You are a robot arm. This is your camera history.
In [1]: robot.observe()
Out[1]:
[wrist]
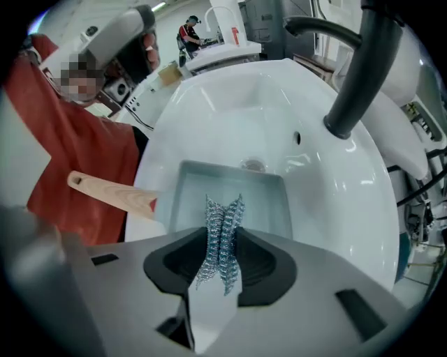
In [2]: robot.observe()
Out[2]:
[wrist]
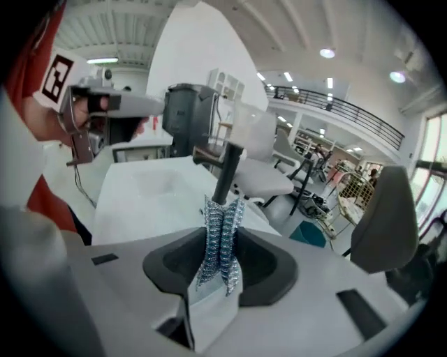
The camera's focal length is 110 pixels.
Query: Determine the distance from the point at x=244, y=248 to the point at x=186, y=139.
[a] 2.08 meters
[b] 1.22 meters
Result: b
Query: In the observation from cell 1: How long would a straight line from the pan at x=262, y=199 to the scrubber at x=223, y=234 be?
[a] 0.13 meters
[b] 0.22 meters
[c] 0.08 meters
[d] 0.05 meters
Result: a
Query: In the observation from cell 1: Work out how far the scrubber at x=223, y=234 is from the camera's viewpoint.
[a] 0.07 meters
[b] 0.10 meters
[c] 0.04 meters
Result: b
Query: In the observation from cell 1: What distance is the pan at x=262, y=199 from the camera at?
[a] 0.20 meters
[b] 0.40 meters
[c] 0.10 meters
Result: a
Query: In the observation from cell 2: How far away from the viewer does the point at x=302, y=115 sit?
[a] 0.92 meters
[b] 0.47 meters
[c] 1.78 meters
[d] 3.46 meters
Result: d
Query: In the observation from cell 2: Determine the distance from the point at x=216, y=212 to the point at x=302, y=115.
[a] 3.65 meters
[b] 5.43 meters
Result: b
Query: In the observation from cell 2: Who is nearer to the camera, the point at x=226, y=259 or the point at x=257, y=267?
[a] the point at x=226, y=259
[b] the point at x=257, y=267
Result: b
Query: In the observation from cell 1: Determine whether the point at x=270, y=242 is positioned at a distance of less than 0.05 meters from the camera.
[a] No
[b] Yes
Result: a
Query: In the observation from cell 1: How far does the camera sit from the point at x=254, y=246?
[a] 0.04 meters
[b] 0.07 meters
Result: b
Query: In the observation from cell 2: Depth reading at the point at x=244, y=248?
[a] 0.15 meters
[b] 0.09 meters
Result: b
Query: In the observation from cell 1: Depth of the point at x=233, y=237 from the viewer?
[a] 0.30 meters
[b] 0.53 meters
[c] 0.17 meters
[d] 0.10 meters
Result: d
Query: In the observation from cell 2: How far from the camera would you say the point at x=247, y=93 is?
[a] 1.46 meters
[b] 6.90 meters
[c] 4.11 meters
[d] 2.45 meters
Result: d
